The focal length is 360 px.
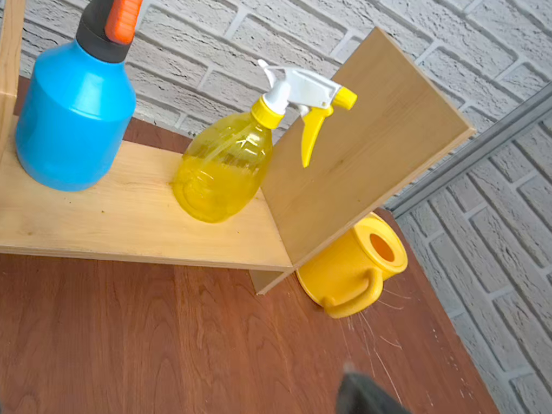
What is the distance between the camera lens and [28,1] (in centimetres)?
41.4

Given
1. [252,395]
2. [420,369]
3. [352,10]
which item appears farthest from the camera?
[420,369]

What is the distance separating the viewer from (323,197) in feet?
1.497

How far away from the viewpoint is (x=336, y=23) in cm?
59.0

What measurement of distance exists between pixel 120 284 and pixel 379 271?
1.068ft

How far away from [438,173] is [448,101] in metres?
0.580

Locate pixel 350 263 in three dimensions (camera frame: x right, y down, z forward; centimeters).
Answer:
(8.9, 7.0, 54.0)

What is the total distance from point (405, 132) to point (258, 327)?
271 mm

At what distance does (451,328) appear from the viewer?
2.560 ft

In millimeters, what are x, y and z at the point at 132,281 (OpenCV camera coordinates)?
(-166, 82, 398)

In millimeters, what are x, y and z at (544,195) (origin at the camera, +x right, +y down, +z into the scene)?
(446, -25, 803)

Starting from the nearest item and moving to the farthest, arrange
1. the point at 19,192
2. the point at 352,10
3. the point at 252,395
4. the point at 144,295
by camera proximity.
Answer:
the point at 19,192
the point at 144,295
the point at 252,395
the point at 352,10

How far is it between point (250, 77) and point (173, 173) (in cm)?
26.7

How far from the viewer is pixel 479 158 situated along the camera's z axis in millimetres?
877

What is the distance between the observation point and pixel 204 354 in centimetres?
41.3

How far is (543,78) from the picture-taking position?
80.0cm

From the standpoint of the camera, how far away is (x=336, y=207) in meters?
0.443

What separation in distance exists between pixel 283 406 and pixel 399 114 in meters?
0.320

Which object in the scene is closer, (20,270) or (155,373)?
(20,270)

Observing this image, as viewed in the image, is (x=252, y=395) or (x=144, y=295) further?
(x=252, y=395)

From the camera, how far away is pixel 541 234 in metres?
0.791

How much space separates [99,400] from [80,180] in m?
0.189
